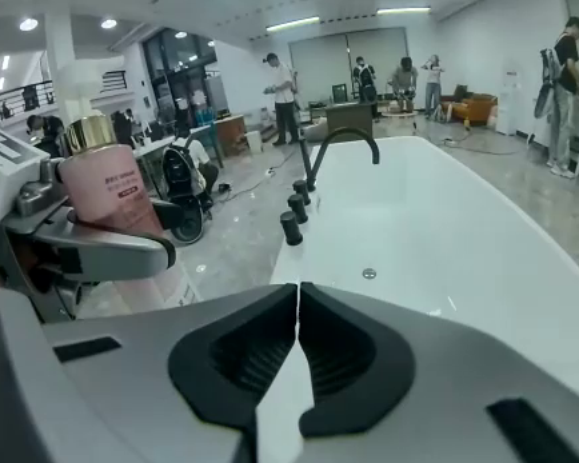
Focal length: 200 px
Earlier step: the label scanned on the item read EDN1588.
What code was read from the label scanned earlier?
The code read from the label was EDN1588.
Say which is nearer to the lens: pixel column 266, row 158 or the point @ column 376, row 154. Tell me briefly.
The point @ column 376, row 154 is closest.
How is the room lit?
By bright ceiling lights
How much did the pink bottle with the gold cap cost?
I can't tell its price from the photo.
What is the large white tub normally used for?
Bathing
